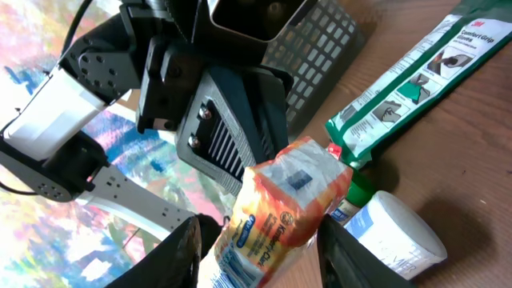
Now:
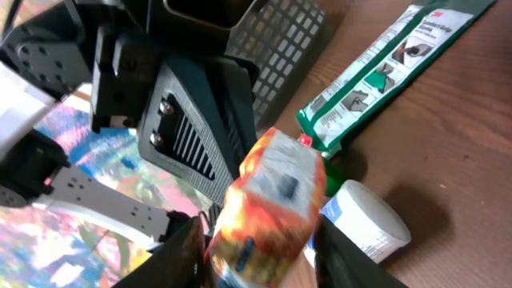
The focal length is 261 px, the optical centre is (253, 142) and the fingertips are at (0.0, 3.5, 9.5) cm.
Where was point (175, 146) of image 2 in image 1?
[210, 149]
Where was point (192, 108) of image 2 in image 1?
[229, 114]
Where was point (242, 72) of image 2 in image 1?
[276, 82]
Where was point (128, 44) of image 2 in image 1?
[175, 54]
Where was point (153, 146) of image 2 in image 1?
[190, 148]
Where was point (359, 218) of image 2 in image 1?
[392, 229]
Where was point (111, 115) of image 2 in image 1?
[154, 118]
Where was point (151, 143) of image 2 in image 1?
[189, 145]
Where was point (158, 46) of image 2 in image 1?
[202, 56]
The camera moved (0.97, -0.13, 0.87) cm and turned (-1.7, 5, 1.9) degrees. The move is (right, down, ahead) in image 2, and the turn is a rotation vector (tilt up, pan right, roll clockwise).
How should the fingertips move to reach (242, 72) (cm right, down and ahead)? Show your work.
In image 1: (276, 82)
Lens distortion: small
Corrected for the turn = (276, 82) rotated by (1.7, -5, -1.9) degrees = (251, 74)
Shift in x = 251 − 242 = 9 px, too small to triangulate
Depth by eye ≈ 15.5 cm
Right of the camera = (x − centre x) × depth / focal length = (242 − 253) × 15.5 / 261 = -0.7 cm
Down from the camera = (y − centre y) × depth / focal length = (72 − 142) × 15.5 / 261 = -4.2 cm
From the fingertips = (right, down, depth) − fingertips = (-0.7, -4.2, 15.5) − (0.0, 3.5, 9.5) = (-0.7, -7.7, 6.0) cm
Between the fingers? no
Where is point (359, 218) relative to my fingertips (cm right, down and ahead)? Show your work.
In image 1: (392, 229)
Lens distortion: small
Corrected for the turn = (392, 229) rotated by (1.7, -5, -1.9) degrees = (365, 213)
Shift in x = 365 − 359 = 6 px, too small to triangulate
Depth by eye ≈ 24.1 cm
Right of the camera = (x − centre x) × depth / focal length = (359 − 253) × 24.1 / 261 = 9.8 cm
Down from the camera = (y − centre y) × depth / focal length = (218 − 142) × 24.1 / 261 = 7.0 cm
From the fingertips = (right, down, depth) − fingertips = (9.8, 7.0, 24.1) − (0.0, 3.5, 9.5) = (9.8, 3.5, 14.6) cm
Between the fingers? no
